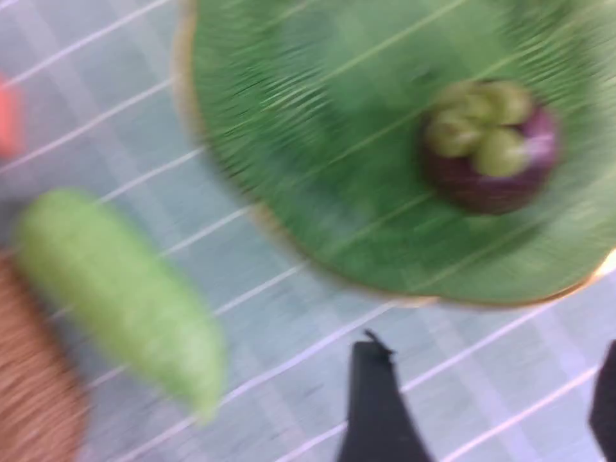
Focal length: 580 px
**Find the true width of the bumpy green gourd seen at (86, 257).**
49 mm

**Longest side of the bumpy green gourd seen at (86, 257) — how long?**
125 mm

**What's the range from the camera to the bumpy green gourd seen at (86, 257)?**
266 mm

